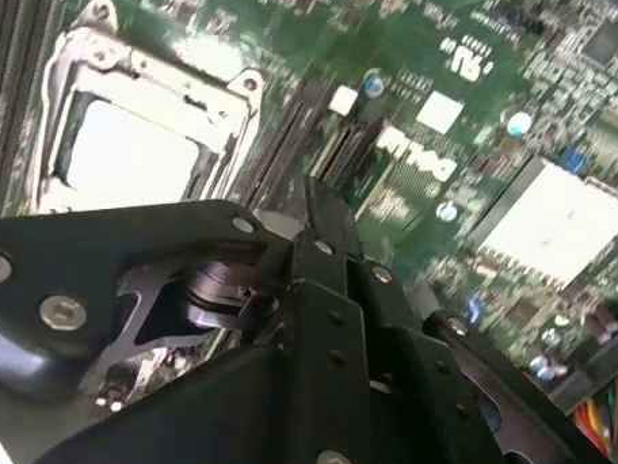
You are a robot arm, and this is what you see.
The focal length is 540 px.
(1) Next: the point at (419, 44) or the point at (278, 375), which is closer to the camera? Answer in a sentence.
Solution: Of the point at (419, 44) and the point at (278, 375), nearest the camera position is the point at (278, 375).
(2) Tell me the distance between the point at (485, 356) and the point at (277, 91). Answer in a sentence.
Solution: The point at (485, 356) and the point at (277, 91) are 4.7 inches apart.
(3) For this image, determine the depth of the point at (267, 130). Tell me briefly.
Solution: The depth of the point at (267, 130) is 7.9 inches.
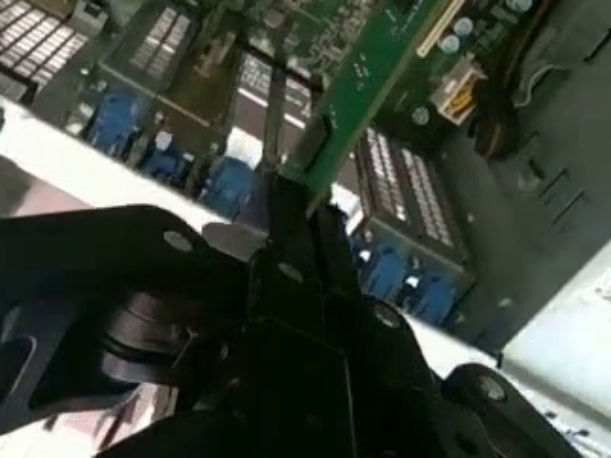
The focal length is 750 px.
(4) Next: the point at (225, 138) or the point at (125, 257), which is closer to the camera? Answer in a sentence.
Solution: Of the point at (225, 138) and the point at (125, 257), nearest the camera position is the point at (125, 257).
(5) Tell me the distance between the point at (125, 257) and the point at (242, 83). Answer in a sentence.
Solution: The point at (125, 257) and the point at (242, 83) are 7.9 inches apart.
(6) For this image, determine the depth of the point at (206, 104). Tell me briefly.
Solution: The depth of the point at (206, 104) is 9.9 inches.
